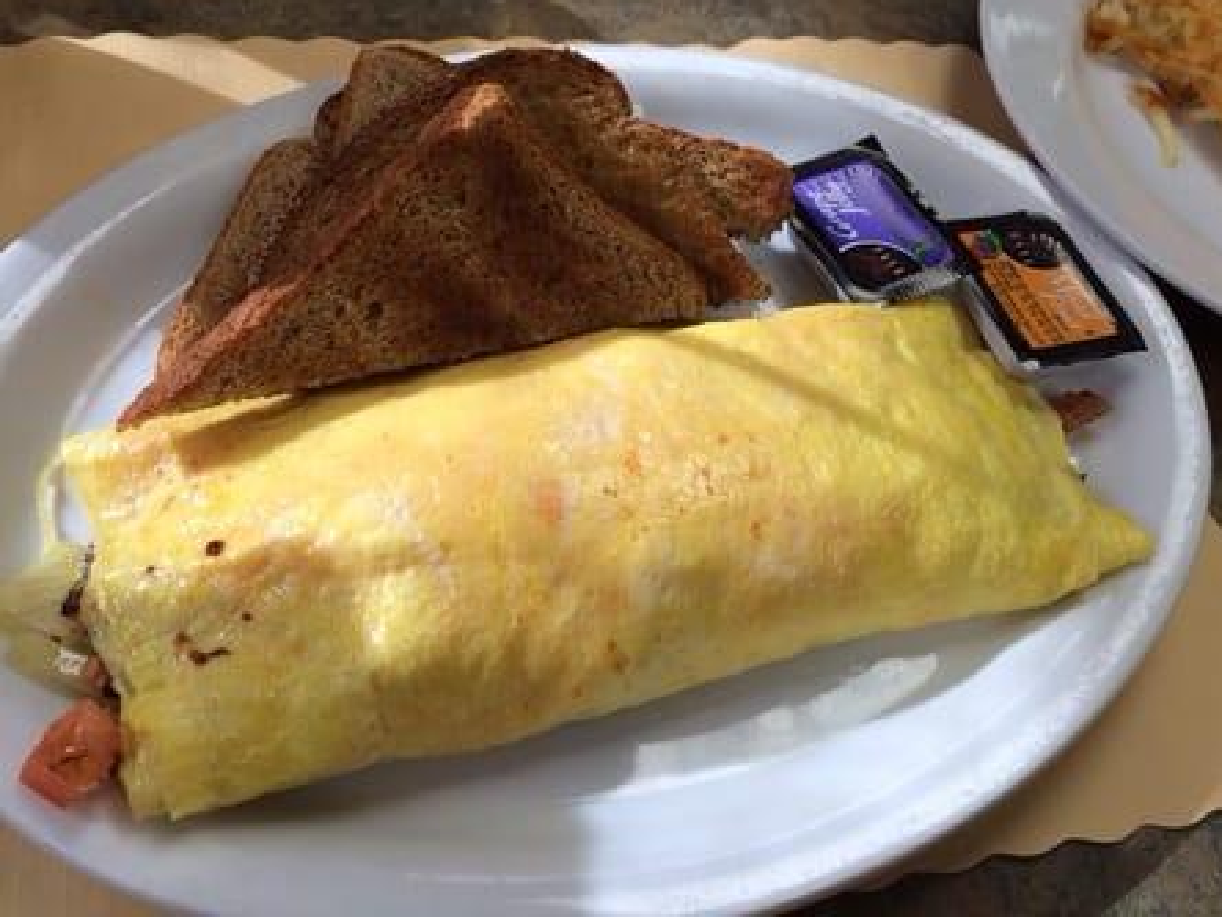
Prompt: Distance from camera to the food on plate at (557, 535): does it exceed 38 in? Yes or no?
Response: No

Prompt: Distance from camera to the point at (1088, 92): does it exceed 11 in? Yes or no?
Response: Yes

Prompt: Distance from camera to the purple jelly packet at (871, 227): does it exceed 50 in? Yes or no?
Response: No

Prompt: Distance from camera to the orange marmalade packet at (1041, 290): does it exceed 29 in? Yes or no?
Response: No

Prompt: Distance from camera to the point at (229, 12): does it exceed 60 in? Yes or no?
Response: No

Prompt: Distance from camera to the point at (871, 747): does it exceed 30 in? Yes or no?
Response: No

